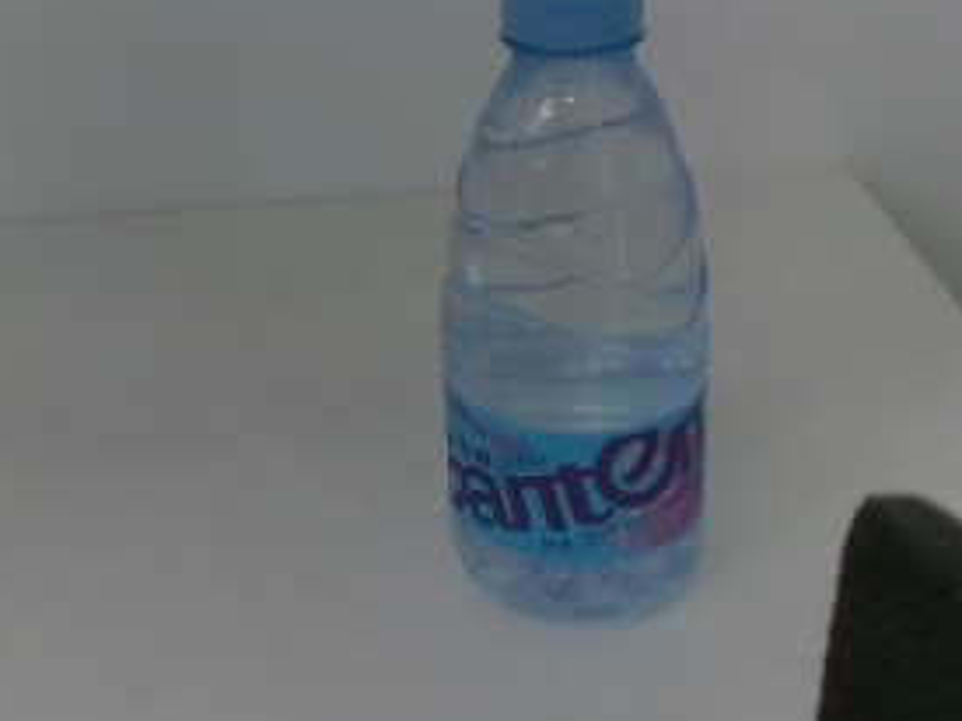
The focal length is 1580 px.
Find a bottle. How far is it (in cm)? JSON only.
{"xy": [582, 267], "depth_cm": 36.8}
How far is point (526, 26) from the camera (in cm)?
35.5
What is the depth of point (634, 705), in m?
0.385
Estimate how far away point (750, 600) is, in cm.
41.7
